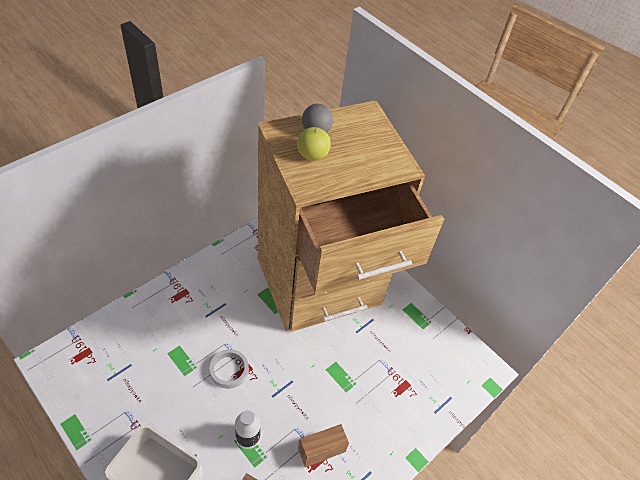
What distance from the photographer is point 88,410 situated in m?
1.36

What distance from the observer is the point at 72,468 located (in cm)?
203.2

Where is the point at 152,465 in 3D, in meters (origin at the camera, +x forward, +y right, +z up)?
(1.296, -0.371, -0.499)

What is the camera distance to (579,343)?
2.51 m

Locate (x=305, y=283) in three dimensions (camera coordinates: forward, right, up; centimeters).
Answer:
(135.1, -3.3, -10.0)

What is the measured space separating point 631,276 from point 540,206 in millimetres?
1783

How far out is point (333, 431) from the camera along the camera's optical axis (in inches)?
51.68

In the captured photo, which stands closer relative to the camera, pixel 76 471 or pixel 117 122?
pixel 117 122

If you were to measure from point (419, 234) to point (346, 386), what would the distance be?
0.49 m

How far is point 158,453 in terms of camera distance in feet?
4.31

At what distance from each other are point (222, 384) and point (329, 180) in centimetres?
57.6

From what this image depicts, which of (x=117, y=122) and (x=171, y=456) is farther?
(x=117, y=122)

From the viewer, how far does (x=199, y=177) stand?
1875 millimetres

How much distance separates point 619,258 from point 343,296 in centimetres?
62.6

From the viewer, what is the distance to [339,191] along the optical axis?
116.3cm

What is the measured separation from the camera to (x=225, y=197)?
2.04 metres
